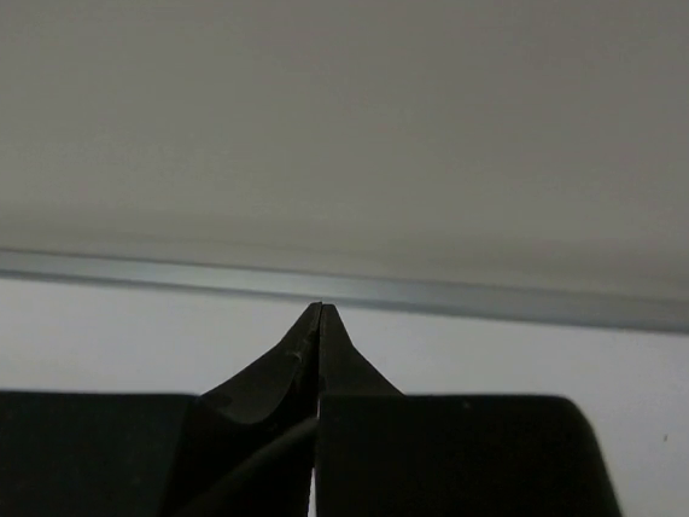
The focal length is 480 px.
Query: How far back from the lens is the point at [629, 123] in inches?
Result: 11
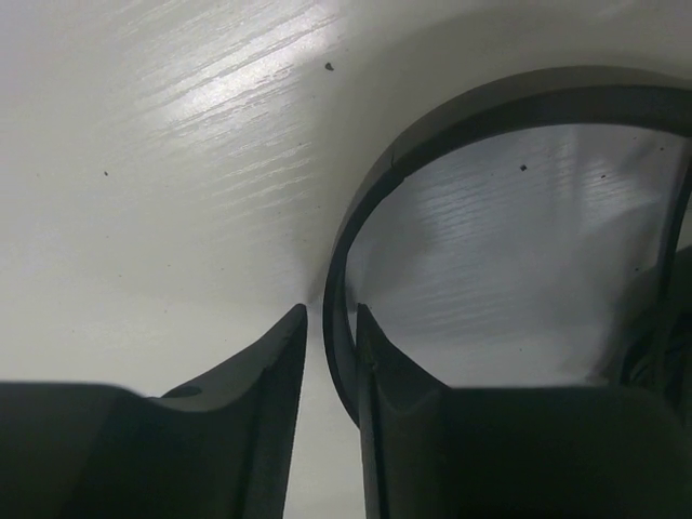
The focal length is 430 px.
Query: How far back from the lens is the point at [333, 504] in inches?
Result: 9
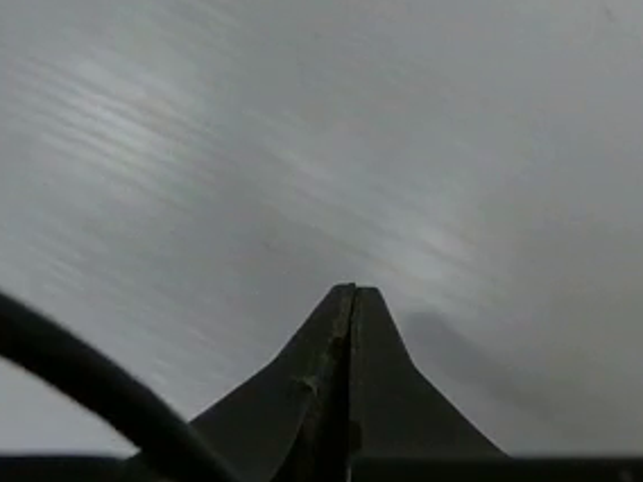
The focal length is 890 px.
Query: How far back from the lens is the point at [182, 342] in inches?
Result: 8
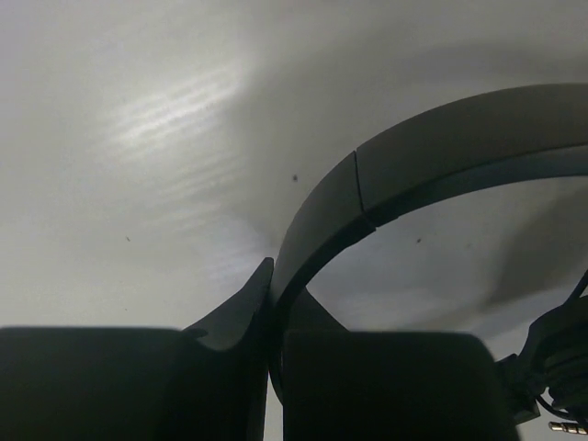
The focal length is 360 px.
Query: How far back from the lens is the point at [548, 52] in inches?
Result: 5
